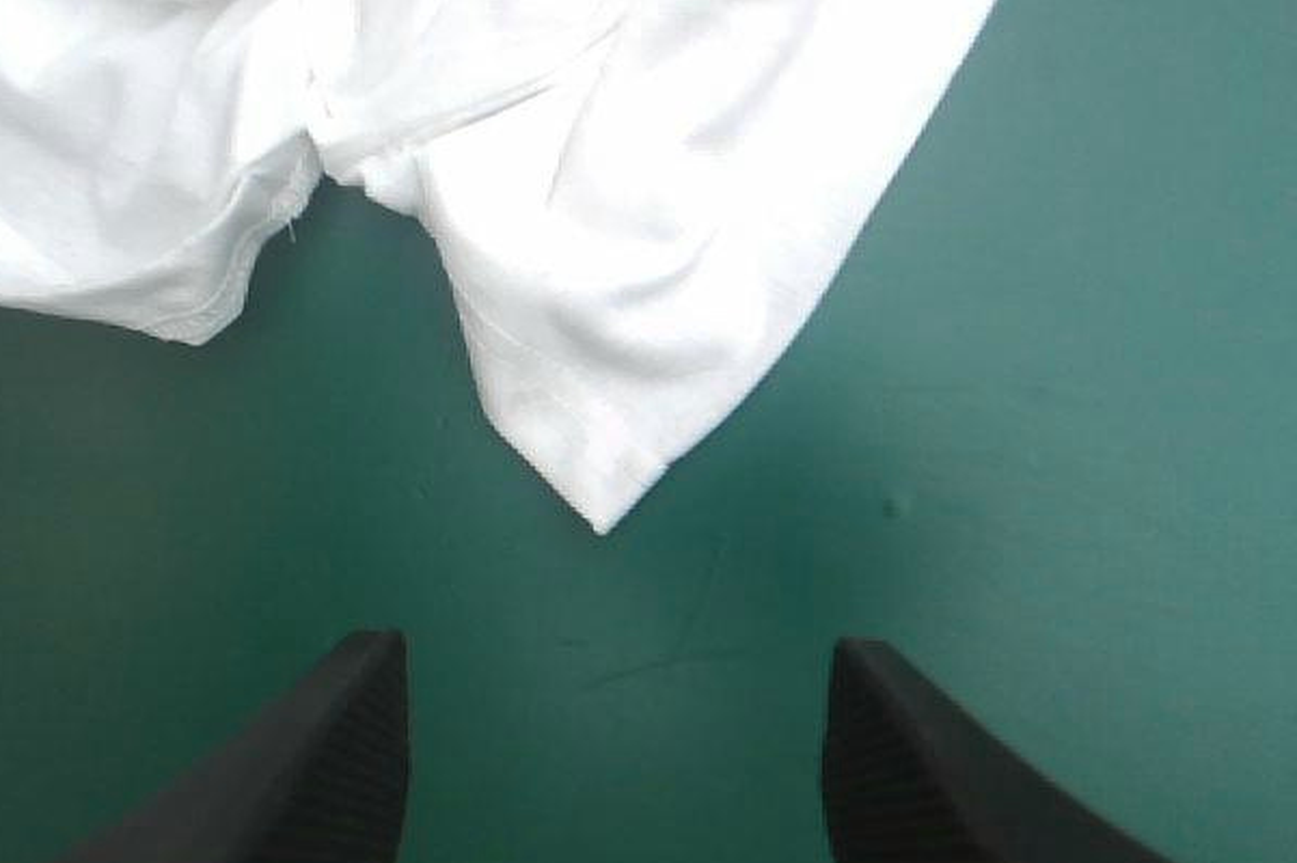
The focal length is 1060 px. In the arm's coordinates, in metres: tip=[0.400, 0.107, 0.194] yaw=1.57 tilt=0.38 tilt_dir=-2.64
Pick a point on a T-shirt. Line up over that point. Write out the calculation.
T-shirt: pixel (642, 156)
Going straight down, the gripper lands at: (699, 568)
Gap right in the picture ≈ -0.014 m
Gap up in the picture ≈ 0.086 m
Picture right, in the arm's axes = (cos(yaw), sin(yaw)) = (cos(1.57), sin(1.57)) = (0.001, 1.000)
Picture up, in the arm's axes = (-sin(yaw), cos(yaw)) = (-1.000, 0.001)
Move = gap right · picture right + gap up · picture up = -0.014 · (0.001, 1.000) + 0.086 · (-1.000, 0.001) = (-0.086, -0.014) m
Goal = tip + move = (0.400, 0.107) + (-0.086, -0.014) = (0.314, 0.093) m
Distance to move = √((-0.086)² + (-0.014)²) = 0.087 m
Lined up before the move (within 0.02 m)? 0.087 ≥ 0.02, so no
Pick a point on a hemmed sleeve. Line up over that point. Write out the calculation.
Hemmed sleeve: pixel (642, 227)
Going straight down, the gripper lands at: (699, 568)
Gap right in the picture ≈ -0.014 m
Gap up in the picture ≈ 0.071 m
Picture right, in the arm's axes = (cos(yaw), sin(yaw)) = (cos(1.57), sin(1.57)) = (0.001, 1.000)
Picture up, in the arm's axes = (-sin(yaw), cos(yaw)) = (-1.000, 0.001)
Move = gap right · picture right + gap up · picture up = -0.014 · (0.001, 1.000) + 0.071 · (-1.000, 0.001) = (-0.071, -0.014) m
Goal = tip + move = (0.400, 0.107) + (-0.071, -0.014) = (0.329, 0.093) m
Distance to move = √((-0.071)² + (-0.014)²) = 0.072 m
Lined up before the move (within 0.02 m)? 0.072 ≥ 0.02, so no
